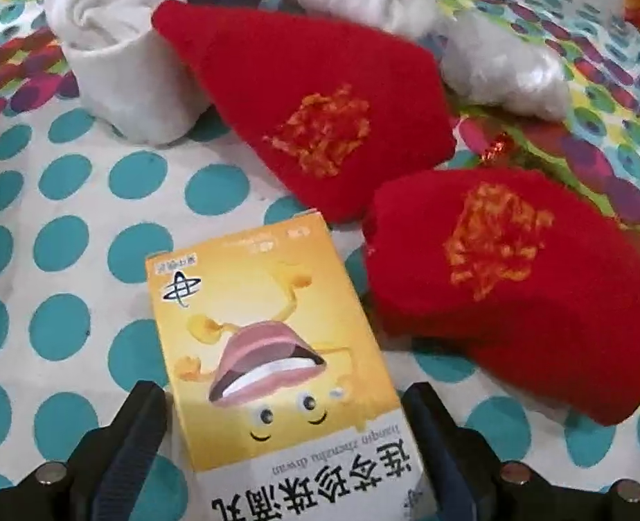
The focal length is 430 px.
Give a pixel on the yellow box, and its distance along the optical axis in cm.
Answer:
(283,383), 9.4 cm

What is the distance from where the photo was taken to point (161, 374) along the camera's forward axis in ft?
0.391

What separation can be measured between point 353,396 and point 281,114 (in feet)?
0.281

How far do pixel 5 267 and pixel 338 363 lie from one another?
13.0 centimetres

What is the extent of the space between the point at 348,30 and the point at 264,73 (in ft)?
0.107

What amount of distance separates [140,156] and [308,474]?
13.5cm

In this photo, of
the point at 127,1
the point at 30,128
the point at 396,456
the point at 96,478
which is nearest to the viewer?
the point at 96,478

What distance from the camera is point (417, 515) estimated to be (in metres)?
0.083

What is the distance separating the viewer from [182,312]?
0.101 m

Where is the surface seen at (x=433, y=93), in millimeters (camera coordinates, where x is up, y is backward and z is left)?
(55, -130, -38)

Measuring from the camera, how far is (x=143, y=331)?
0.125 metres

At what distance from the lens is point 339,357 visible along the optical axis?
0.322 ft

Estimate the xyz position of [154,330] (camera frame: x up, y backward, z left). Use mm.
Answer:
(-22, -125, 52)

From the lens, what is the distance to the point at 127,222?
143 millimetres

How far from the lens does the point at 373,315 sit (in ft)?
0.438

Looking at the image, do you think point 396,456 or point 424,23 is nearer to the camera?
point 396,456

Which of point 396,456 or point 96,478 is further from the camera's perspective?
point 396,456

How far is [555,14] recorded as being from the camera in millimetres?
265
